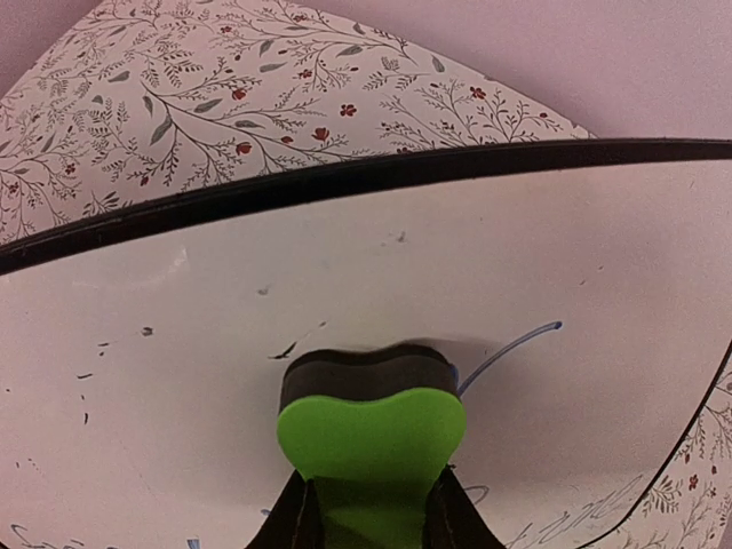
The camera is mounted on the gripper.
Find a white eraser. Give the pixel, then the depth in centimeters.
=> no white eraser in this image
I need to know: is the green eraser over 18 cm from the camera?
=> no
